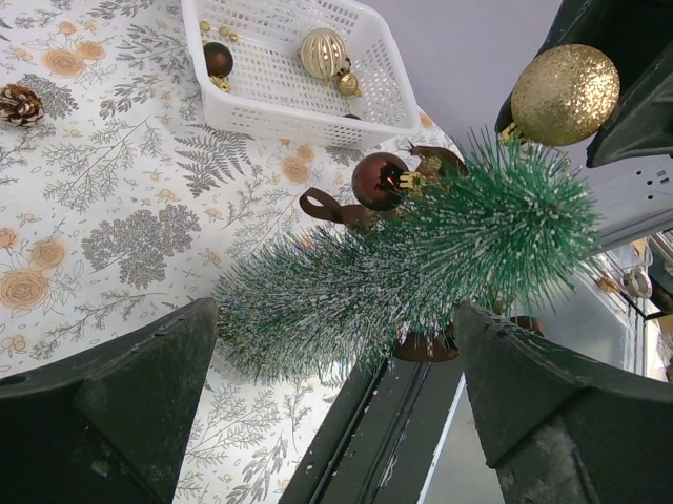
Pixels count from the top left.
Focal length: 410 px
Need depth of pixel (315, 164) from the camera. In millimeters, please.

It's about 645 mm away.

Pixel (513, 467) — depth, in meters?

It's 0.099 m away.

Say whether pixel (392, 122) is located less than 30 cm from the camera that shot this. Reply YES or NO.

NO.

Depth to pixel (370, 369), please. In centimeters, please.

Close to 54.7 cm.

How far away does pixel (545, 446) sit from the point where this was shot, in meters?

Roughly 0.084 m.

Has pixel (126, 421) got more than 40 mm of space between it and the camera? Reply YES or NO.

YES.

